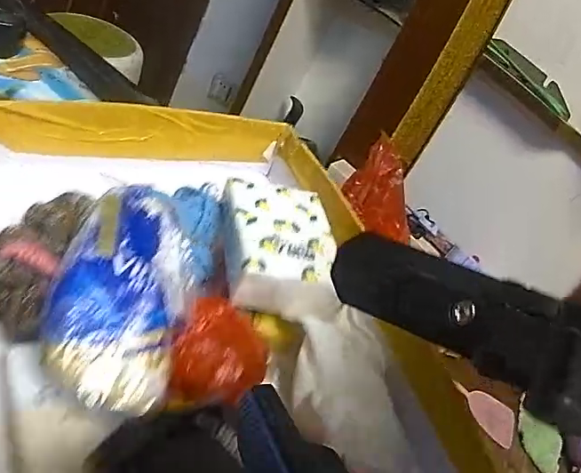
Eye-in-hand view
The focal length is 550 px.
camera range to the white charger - not in the image
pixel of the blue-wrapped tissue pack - (116, 312)
